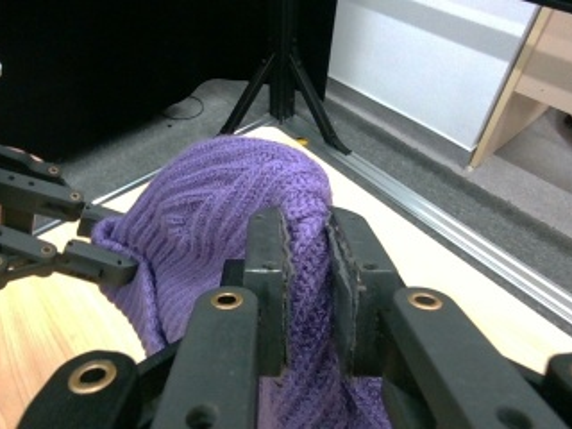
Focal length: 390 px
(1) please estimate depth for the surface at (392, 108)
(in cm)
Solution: 160 cm
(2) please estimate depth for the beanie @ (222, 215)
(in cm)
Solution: 15 cm
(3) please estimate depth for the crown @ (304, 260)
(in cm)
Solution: 10 cm
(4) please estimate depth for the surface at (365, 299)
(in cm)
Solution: 8 cm
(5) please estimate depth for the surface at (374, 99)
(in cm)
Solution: 164 cm
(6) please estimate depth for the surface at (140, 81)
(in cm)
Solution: 147 cm
